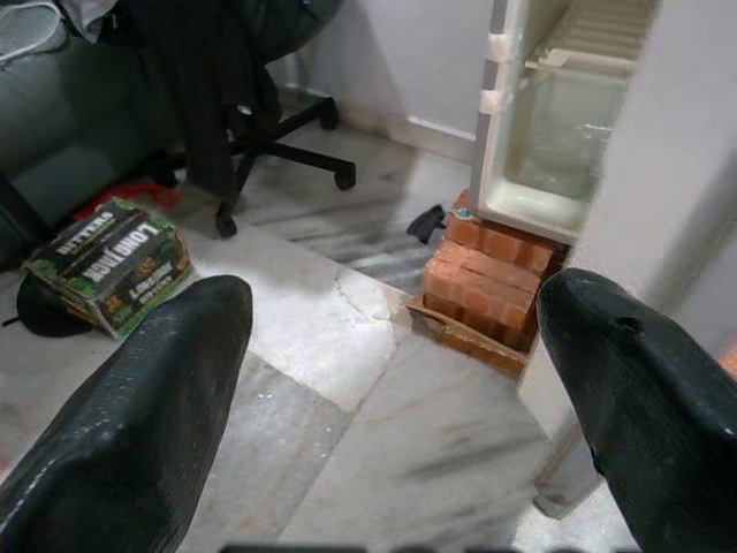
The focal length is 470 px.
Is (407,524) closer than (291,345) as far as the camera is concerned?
Yes

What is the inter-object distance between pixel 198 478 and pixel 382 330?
33.98 inches

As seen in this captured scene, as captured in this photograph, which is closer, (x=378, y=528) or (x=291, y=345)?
(x=378, y=528)

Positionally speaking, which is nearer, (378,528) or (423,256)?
(378,528)

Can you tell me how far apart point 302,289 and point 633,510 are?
0.96 m

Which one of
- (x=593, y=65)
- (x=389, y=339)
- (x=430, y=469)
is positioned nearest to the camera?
(x=593, y=65)

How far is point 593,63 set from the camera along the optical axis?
25.07 inches

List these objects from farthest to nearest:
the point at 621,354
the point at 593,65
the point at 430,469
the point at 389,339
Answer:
the point at 389,339 → the point at 430,469 → the point at 593,65 → the point at 621,354

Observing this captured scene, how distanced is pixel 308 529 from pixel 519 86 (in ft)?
2.42

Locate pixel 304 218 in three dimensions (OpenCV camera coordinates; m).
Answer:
(-0.168, -0.142, 1.160)

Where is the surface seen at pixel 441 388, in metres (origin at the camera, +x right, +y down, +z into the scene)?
(0.124, 0.203, 0.845)

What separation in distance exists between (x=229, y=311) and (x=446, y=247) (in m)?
0.83

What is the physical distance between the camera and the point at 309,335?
3.070 ft

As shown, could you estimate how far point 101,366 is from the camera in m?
0.07

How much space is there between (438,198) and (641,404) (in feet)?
3.72

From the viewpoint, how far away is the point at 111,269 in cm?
89.1

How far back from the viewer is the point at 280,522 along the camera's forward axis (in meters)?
0.72

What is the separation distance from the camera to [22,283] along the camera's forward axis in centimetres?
103.4

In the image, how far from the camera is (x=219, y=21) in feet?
2.54

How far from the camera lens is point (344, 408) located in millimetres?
834

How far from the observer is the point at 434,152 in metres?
1.30

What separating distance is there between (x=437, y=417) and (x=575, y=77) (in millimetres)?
574

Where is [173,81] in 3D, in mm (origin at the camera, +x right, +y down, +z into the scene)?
(-349, -341, 818)
